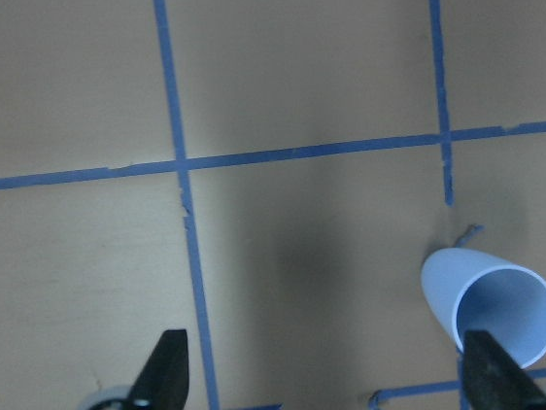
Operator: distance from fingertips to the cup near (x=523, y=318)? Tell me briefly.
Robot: About 12.7 inches straight-line.
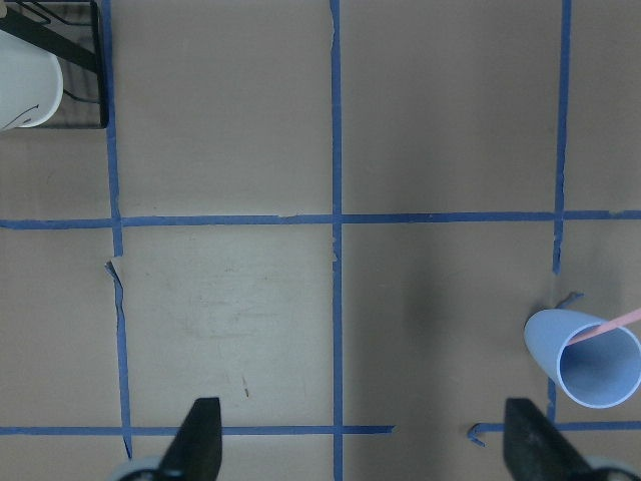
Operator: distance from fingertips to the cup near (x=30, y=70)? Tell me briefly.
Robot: About 15.6 inches straight-line.
